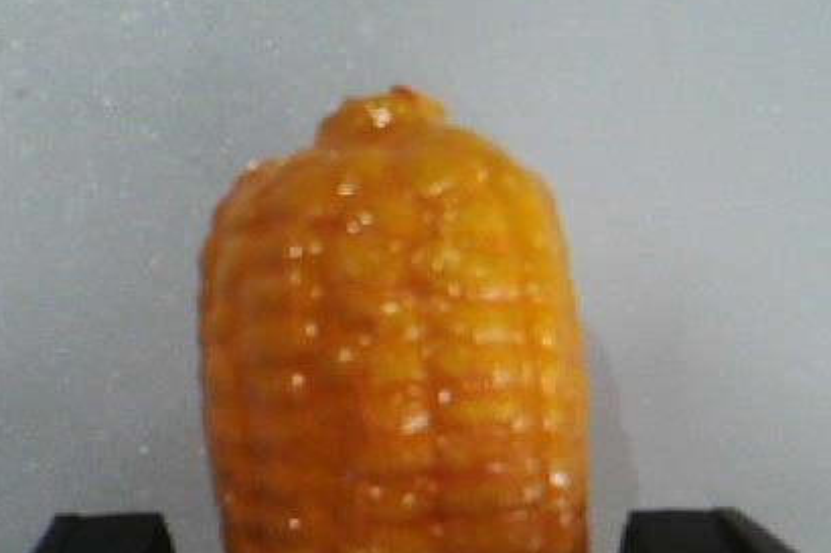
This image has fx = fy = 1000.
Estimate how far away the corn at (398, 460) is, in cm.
10.5
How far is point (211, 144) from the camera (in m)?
0.143
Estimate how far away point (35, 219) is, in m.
0.143
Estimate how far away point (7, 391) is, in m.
0.142
